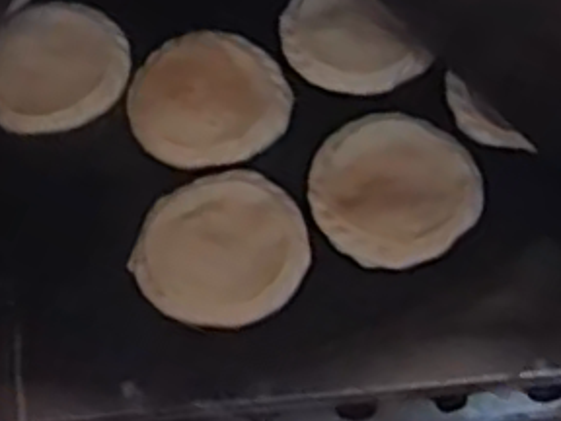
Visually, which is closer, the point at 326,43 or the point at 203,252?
the point at 203,252

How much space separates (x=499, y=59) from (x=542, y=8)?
57mm

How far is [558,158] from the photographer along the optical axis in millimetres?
925

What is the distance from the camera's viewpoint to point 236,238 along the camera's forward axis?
896 mm

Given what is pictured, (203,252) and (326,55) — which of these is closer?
(203,252)

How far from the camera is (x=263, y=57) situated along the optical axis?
99.9 centimetres

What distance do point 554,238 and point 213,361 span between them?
11.75 inches

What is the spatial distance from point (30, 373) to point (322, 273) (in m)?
0.27

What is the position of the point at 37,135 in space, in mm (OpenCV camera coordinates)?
(-210, -65, 973)

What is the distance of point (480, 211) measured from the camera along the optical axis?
907mm

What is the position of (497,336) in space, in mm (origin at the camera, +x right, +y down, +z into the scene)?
(188, 109, 970)

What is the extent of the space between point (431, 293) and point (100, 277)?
0.926ft

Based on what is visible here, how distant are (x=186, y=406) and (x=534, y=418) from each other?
0.43 metres

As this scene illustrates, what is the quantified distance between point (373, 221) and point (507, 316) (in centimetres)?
15.2

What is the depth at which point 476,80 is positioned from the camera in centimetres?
97.7

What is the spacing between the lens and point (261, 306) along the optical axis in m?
0.89

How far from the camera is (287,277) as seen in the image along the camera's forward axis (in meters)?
0.89

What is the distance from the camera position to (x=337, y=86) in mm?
981

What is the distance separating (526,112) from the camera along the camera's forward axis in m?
0.94

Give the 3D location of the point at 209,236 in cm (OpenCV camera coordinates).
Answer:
(-5.7, 2.1, 90.1)
